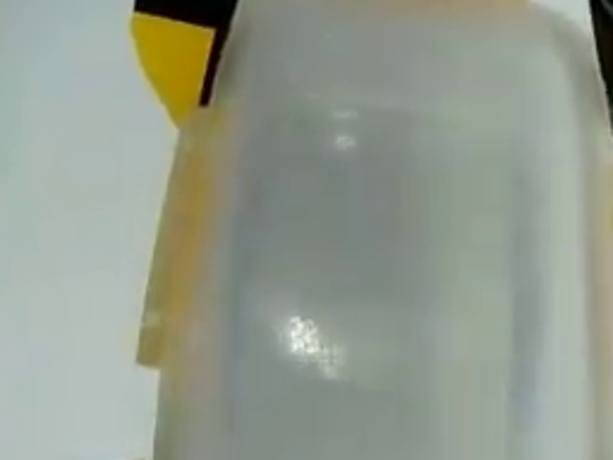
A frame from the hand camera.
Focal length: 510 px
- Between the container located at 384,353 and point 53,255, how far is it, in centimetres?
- I get 13.4 centimetres.
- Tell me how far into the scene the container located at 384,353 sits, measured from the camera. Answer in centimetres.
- Roughly 17.2 centimetres.
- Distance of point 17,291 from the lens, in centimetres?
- About 18.2 centimetres.
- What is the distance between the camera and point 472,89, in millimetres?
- The camera is 203 millimetres from point 472,89.
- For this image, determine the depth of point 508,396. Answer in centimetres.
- Point 508,396 sits about 16.1 centimetres away.
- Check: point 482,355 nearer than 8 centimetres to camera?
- no
